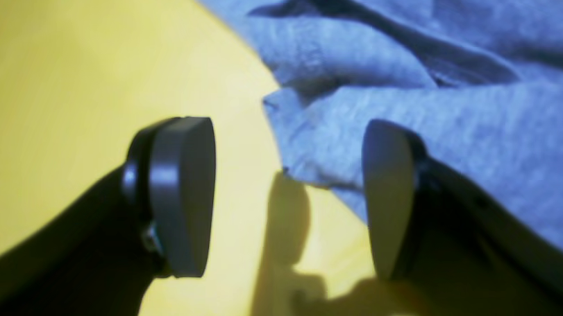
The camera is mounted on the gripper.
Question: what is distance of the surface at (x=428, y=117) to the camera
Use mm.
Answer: 180 millimeters

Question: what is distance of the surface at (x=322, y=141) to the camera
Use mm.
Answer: 190 millimeters

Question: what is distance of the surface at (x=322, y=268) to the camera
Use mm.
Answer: 187 millimeters

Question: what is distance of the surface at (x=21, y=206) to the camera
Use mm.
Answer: 238 millimeters

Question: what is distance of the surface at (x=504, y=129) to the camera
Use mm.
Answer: 170 millimeters

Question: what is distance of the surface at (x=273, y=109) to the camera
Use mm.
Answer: 201 millimeters

